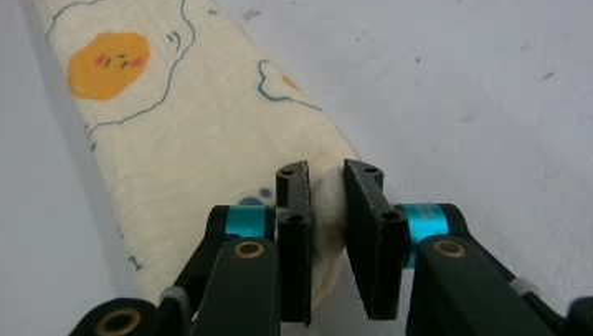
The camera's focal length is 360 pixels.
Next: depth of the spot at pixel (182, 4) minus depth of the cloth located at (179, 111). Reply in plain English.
The depth offset of the spot at pixel (182, 4) relative to the cloth located at (179, 111) is 1.7 in.
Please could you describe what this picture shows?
A black two-jawed gripper with teal bands is positioned at the edge of a folded, cream-coloured printed cloth lying on a pale surface.
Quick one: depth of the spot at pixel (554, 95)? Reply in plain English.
Relative to the camera, the spot at pixel (554, 95) sits at a depth of 4.8 in.
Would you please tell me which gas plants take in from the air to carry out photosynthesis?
Plants take in carbon dioxide for photosynthesis.
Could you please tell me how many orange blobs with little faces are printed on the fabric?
Just one.
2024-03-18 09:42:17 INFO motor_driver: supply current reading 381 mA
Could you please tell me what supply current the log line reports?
The log line reports a supply current of 381 mA.
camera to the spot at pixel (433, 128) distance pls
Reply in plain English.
In this image, the depth of the spot at pixel (433, 128) is roughly 4.9 in.
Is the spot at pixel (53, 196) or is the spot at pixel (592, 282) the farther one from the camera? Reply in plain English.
As for the spot at pixel (53, 196) and the spot at pixel (592, 282), the farther away is the spot at pixel (53, 196).
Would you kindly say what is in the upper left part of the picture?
It is a piece of cream-coloured fabric printed with cartoon-like drawings.
